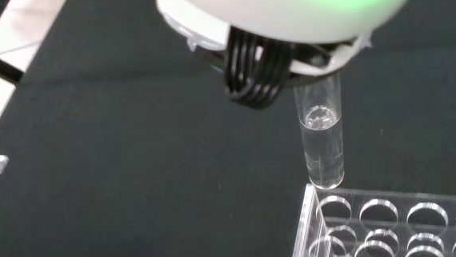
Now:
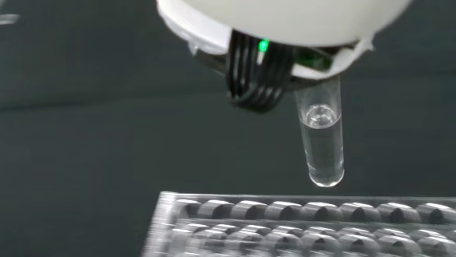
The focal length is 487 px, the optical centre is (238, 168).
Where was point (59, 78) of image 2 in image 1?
[164, 44]
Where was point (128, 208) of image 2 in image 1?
[247, 197]
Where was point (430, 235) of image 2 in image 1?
out of view
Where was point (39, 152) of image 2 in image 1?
[145, 128]
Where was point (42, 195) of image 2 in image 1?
[150, 177]
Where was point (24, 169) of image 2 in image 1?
[130, 146]
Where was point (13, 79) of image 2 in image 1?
[115, 45]
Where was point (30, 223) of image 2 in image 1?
[138, 209]
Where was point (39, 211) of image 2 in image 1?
[148, 196]
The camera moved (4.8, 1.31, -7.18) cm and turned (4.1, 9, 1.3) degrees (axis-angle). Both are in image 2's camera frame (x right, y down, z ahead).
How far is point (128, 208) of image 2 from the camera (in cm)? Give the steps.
Same point in image 1: (247, 197)
Lens distortion: small
Corrected for the turn = (247, 197) rotated by (-4.1, -9, -1.3) degrees = (171, 233)
Disparity in x = 171 − 128 = 43 px
Pixels from centre = 171 − 238 = -67 px
Depth = (focal length × move right − pixels from centre × move ahead) / disparity = (487 × 4.8 − (-67) × (-7.18)) / 43 = (2337.6 − 481.06) / 43 = 1856.54 / 43 = 43.2 cm
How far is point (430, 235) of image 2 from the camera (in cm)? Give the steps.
Same point in image 1: out of view, so can't triangulate
Depth ≈ 37.8 cm
